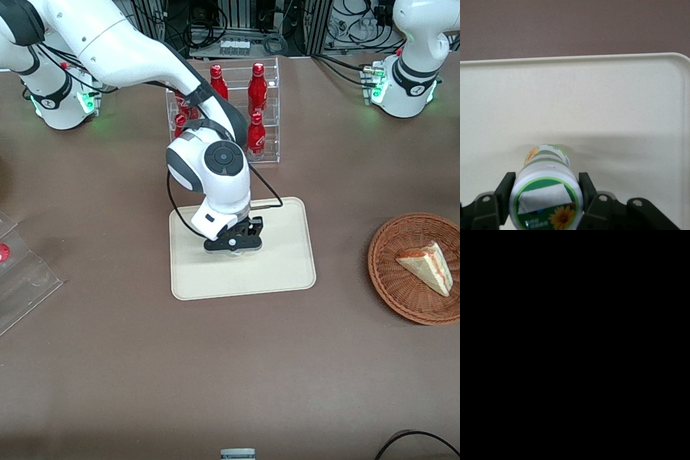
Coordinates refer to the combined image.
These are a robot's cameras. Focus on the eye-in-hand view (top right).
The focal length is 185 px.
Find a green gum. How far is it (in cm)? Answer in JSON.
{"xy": [546, 191], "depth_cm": 12.4}
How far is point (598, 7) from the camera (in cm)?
23.0
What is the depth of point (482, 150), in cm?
24.4
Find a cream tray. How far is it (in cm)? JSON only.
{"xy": [620, 105], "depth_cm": 23.5}
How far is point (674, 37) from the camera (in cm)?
23.0
